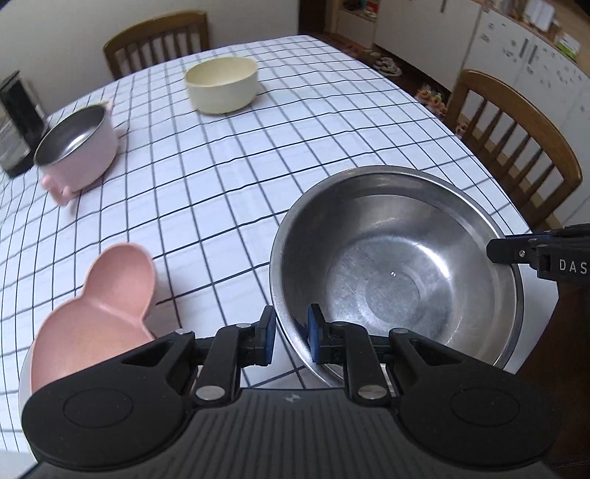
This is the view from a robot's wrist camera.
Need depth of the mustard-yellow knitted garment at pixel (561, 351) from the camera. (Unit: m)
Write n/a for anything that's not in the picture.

n/a

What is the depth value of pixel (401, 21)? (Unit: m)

~1.561 m

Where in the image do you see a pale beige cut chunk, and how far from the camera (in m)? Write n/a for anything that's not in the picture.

n/a

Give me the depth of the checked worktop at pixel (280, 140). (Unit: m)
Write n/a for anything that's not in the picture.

~0.326 m

